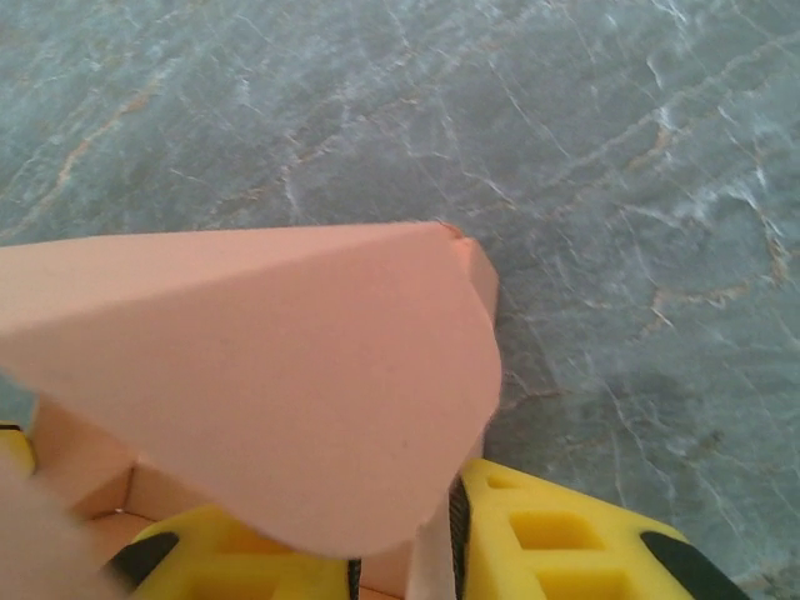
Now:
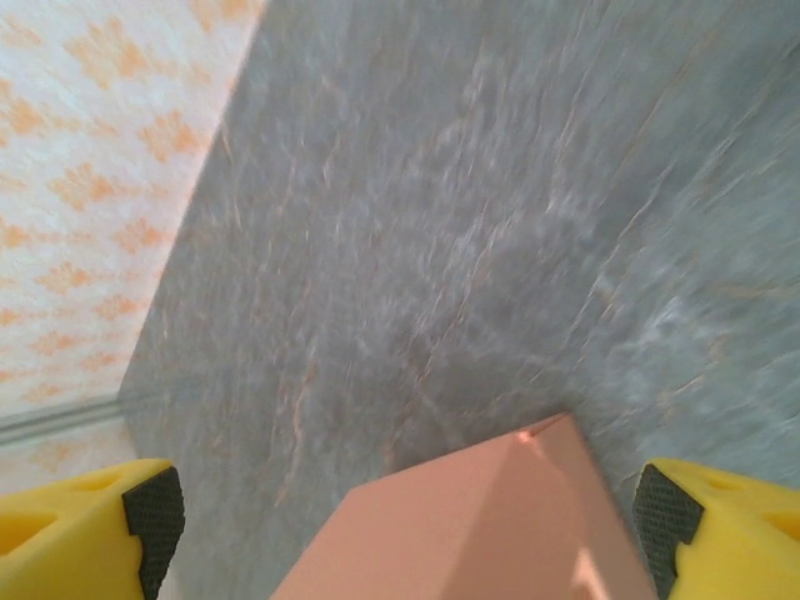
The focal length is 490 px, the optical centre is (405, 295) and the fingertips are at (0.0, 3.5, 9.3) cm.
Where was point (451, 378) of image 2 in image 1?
[349, 173]
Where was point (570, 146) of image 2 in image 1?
out of view
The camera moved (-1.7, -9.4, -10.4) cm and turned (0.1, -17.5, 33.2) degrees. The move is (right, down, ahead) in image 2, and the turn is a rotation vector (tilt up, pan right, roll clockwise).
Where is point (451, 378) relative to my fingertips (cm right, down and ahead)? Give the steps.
Match in image 1: (349, 173)
Lens distortion: small
Without the rotation = (349, 173) rotated by (-0.1, 17.5, -33.2) degrees = (434, 183)
Disparity in y = 183 - 378 = -195 px
Pixels from centre = 183 - 295 = -112 px
Depth = (focal length * move down - pixels from centre * move ahead) / disparity = (490 * (-9.4) - (-112) * (-10.4)) / (-195) = (-4606 - 1164.8) / (-195) = -5770.8 / (-195) = 29.6 cm
Right of the camera = (x - centre x) * depth / focal length = (451 - 405) * 29.6 / 490 = 2.8 cm
Down from the camera = (y - centre y) * depth / focal length = (378 - 295) * 29.6 / 490 = 5.0 cm
From the fingertips = (right, down, depth) - fingertips = (2.8, 5.0, 29.6) - (0.0, 3.5, 9.3) = (2.8, 1.5, 20.3) cm
Between the fingers? no
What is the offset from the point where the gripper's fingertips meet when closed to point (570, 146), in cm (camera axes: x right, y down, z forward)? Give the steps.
Match in image 1: out of view, so can't triangulate
Depth by eye ≈ 23.1 cm
Right of the camera = (x - centre x) * depth / focal length = (570 - 405) * 23.1 / 490 = 7.8 cm
Down from the camera = (y - centre y) * depth / focal length = (146 - 295) * 23.1 / 490 = -7.0 cm
From the fingertips = (right, down, depth) - fingertips = (7.8, -7.0, 23.1) - (0.0, 3.5, 9.3) = (7.8, -10.5, 13.8) cm
Between the fingers? no
